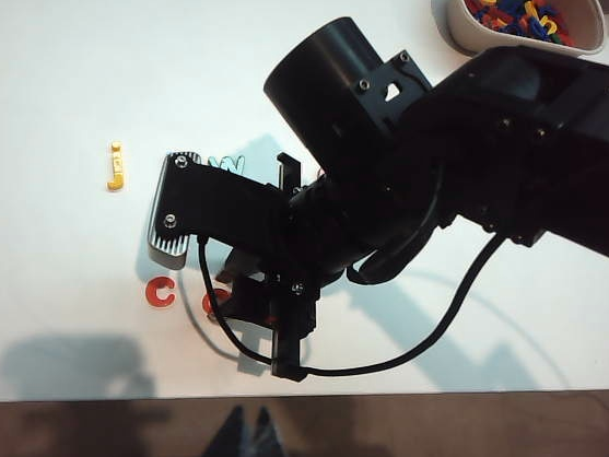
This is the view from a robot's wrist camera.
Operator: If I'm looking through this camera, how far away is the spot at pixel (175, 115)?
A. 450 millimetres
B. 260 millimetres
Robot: A. 450 millimetres
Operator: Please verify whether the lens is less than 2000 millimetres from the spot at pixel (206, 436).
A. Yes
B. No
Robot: A. Yes
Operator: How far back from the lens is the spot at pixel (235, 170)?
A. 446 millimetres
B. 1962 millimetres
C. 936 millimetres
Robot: A. 446 millimetres
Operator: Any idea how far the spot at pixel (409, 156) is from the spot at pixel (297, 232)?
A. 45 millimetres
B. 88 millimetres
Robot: B. 88 millimetres
